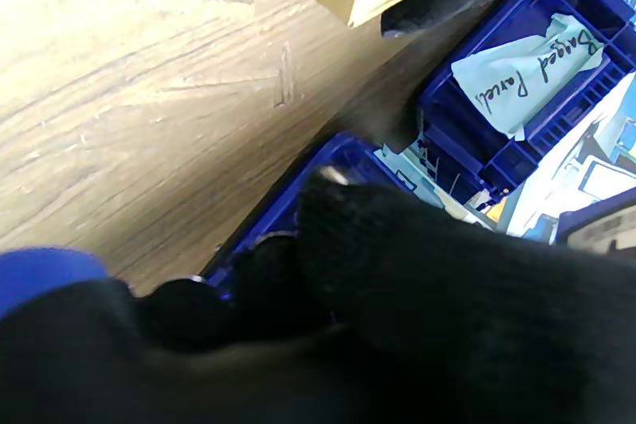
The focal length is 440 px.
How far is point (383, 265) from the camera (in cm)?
7.7
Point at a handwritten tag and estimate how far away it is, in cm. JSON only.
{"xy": [513, 75], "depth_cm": 42.8}
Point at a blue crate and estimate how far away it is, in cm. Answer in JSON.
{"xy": [477, 161], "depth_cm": 42.6}
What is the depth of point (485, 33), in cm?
42.2
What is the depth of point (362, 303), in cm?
7.7
